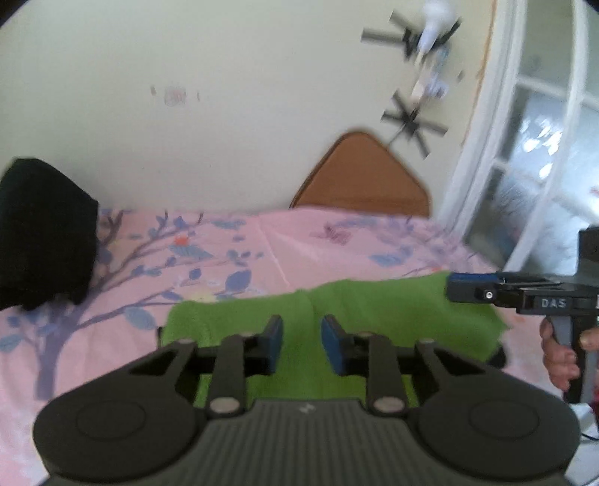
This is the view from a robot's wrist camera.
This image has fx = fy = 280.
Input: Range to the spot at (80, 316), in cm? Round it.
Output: Roughly 22 cm.
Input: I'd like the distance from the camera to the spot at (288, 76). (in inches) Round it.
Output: 16 in.
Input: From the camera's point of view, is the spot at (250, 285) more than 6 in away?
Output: Yes.
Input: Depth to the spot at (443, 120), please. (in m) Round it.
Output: Roughly 0.59 m from the viewpoint.
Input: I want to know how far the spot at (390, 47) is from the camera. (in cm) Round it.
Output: It's about 44 cm away.
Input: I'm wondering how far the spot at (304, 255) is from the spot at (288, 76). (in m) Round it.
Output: Looks like 0.31 m.
